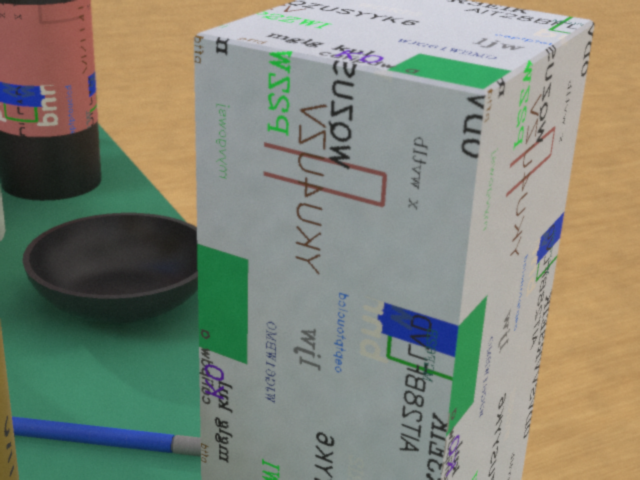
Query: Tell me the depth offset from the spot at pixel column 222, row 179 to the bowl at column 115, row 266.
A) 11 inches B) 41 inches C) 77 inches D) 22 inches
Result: A
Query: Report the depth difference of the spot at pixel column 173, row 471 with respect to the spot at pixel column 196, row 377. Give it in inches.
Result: -2 inches
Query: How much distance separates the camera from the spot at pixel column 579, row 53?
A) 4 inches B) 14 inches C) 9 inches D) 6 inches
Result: C
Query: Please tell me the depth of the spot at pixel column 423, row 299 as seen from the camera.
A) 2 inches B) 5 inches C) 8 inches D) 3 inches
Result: C
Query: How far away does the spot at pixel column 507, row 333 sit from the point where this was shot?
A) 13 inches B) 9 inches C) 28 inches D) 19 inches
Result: B
